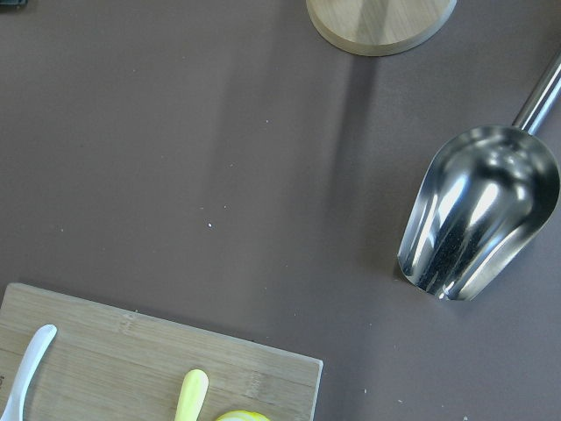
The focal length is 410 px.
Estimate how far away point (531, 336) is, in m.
0.331
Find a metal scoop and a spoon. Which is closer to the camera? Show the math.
Metal scoop: pixel (487, 195), depth ≈ 33.3 cm
Spoon: pixel (39, 342), depth ≈ 38.3 cm
Comparison: 33.3 < 38.3
Answer: metal scoop
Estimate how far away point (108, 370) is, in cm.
37.7
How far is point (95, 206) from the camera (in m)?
0.430
